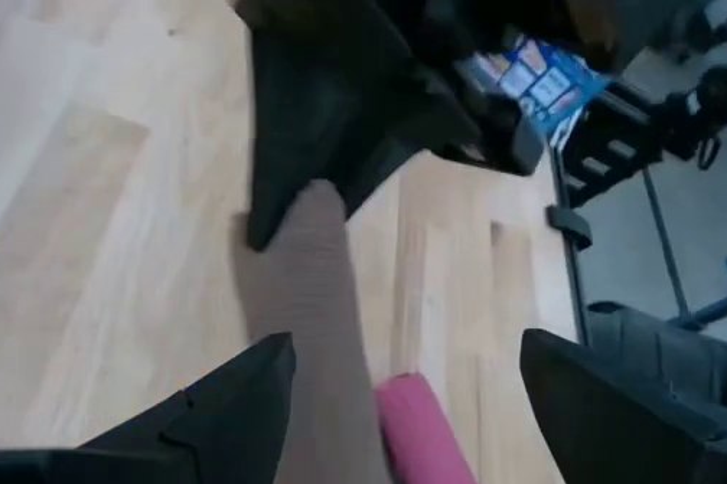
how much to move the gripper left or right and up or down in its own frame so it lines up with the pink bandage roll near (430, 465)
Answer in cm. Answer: 2.6 right, then 14.3 down
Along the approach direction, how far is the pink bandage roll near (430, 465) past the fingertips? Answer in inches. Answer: 4.5
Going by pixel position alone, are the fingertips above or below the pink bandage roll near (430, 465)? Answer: above
